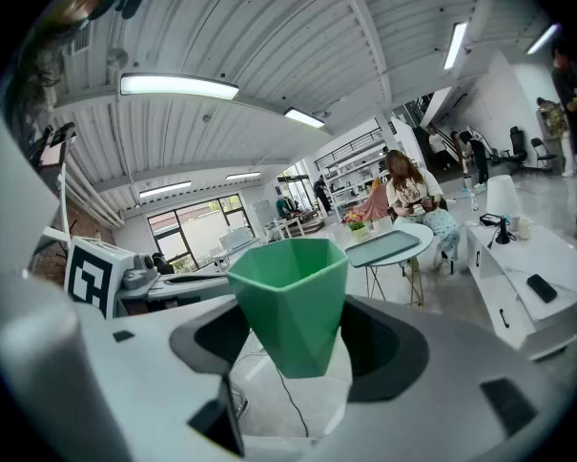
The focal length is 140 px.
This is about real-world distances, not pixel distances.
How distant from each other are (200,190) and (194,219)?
3.280 feet

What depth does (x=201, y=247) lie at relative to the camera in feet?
14.507

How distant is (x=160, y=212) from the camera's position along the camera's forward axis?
3.642 m

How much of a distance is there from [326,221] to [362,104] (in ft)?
11.985

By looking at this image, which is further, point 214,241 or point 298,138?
point 214,241

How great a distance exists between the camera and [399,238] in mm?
634

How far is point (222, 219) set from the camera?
5.027 meters

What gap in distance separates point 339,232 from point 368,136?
11.364 feet

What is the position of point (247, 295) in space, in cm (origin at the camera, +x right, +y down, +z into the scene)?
(-2.3, 3.6, 7.6)

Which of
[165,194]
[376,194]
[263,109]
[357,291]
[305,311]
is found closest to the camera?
[305,311]

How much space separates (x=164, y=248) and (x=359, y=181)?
19.639ft

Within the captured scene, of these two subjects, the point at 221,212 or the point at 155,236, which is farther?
the point at 221,212

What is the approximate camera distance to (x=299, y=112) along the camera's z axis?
78.46 inches

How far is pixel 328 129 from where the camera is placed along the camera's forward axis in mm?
3532

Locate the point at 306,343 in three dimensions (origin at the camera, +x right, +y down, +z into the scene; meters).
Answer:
(0.011, 0.071, 0.078)

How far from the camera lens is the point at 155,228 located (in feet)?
11.725

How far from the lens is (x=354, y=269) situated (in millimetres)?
1777

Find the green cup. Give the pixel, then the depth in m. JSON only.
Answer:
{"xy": [291, 292], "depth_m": 0.063}
